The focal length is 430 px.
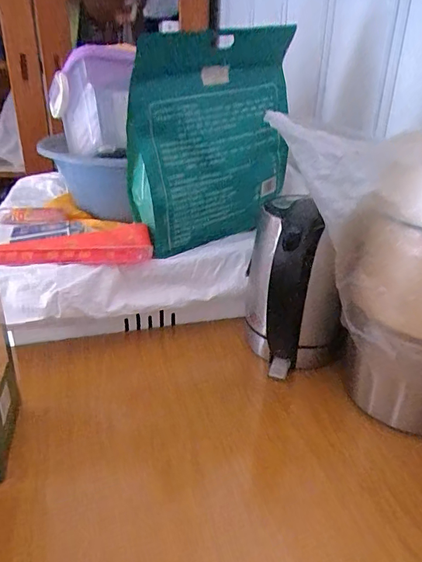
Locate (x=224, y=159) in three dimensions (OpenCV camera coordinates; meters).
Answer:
(0.020, -0.180, 0.645)

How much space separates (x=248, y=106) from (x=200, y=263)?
245mm

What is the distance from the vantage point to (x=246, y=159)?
65.9cm

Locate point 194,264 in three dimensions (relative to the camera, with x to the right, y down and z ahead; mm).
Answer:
(-24, -23, 629)

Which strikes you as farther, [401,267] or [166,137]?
[166,137]

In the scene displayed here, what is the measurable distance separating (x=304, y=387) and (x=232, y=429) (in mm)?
133

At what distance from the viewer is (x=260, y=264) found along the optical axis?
22.48 inches

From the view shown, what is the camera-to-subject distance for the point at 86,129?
2.362 ft

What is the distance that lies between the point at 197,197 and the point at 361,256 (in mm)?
279

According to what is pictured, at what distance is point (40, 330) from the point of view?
0.611 m

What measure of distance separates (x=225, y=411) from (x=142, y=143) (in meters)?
0.394

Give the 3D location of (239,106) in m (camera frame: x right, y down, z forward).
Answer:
(0.042, -0.256, 0.637)

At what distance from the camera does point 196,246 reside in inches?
26.11

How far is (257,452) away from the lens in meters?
0.621

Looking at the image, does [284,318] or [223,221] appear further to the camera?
[223,221]

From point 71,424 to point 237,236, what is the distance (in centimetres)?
37.8

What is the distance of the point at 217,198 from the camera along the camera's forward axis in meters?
0.649

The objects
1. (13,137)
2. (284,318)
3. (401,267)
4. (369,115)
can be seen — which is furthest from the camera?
(13,137)

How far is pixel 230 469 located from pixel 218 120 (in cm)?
50.7

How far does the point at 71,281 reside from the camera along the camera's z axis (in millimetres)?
575

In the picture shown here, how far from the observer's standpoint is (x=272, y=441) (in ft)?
2.009

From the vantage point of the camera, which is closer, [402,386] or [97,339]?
[402,386]

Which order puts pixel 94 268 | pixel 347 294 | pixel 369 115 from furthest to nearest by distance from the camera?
pixel 369 115 → pixel 94 268 → pixel 347 294
